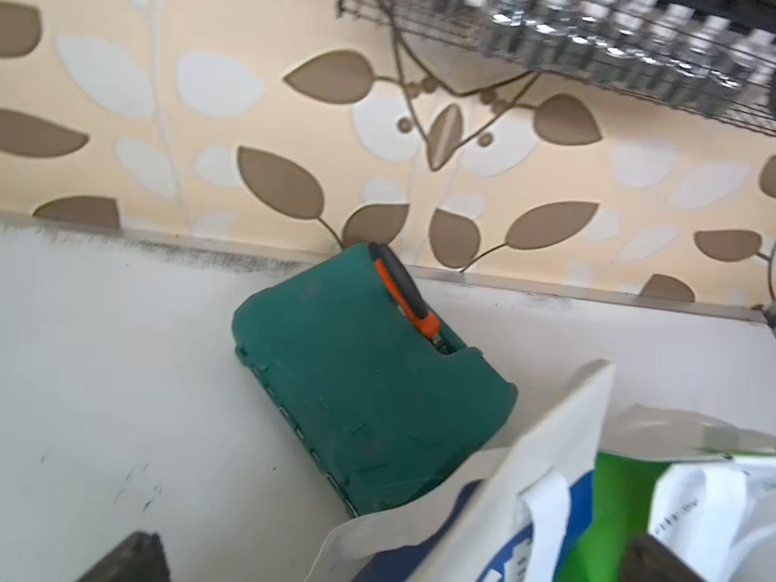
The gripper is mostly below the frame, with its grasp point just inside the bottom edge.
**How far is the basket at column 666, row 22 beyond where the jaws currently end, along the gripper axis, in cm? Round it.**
23 centimeters from the fingertips.

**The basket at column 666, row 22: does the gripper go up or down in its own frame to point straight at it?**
Move up.

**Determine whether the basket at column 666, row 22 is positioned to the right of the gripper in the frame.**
Yes

